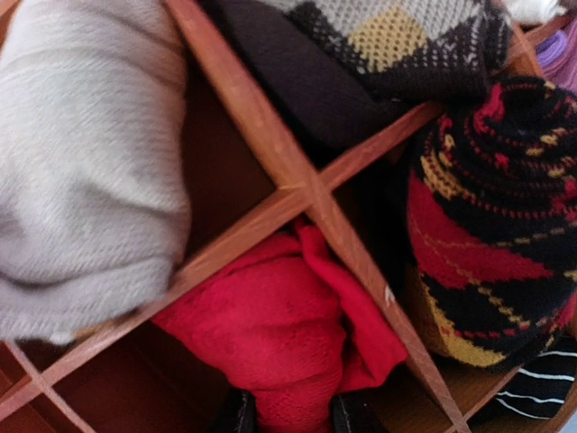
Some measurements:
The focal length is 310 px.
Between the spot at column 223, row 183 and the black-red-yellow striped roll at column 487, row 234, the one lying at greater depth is the spot at column 223, row 183.
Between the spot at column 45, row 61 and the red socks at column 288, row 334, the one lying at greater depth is the red socks at column 288, row 334.
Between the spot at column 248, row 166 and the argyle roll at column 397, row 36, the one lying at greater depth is the spot at column 248, row 166.
